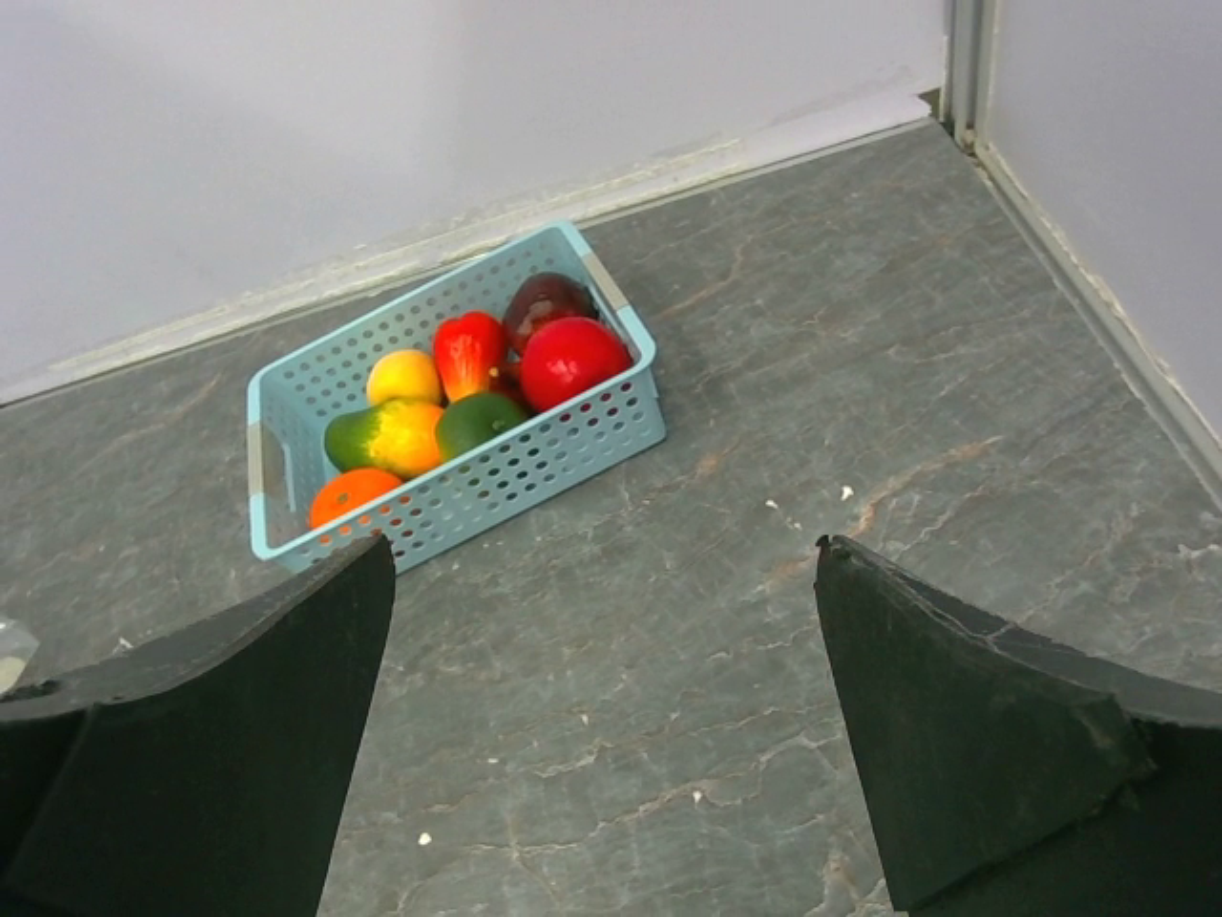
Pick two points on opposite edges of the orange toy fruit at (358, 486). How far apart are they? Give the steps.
True span: about 6.0 cm
Edge pixels: (310, 511), (386, 472)
Apparent span = sqrt((386 - 310)^2 + (511 - 472)^2) = 85 px
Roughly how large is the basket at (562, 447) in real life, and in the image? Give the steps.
True span: about 29.5 cm
Edge pixels: (251, 511), (635, 315)
Apparent span = sqrt((635 - 251)^2 + (511 - 315)^2) = 431 px
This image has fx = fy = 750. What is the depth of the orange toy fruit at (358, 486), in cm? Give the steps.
Distance from the camera = focal length * true span / apparent span = 750 * 6.0 / 85 = 52.9 cm
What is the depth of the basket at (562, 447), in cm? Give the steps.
Distance from the camera = focal length * true span / apparent span = 750 * 29.5 / 431 = 51.3 cm
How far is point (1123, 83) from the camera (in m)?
0.461
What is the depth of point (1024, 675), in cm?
7.9
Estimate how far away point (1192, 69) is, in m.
0.400
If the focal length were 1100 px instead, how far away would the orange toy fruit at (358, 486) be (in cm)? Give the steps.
Distance from the camera = focal length * true span / apparent span = 1100 * 6.0 / 85 = 77.6 cm
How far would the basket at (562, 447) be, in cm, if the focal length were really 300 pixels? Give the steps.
Distance from the camera = focal length * true span / apparent span = 300 * 29.5 / 431 = 20.5 cm
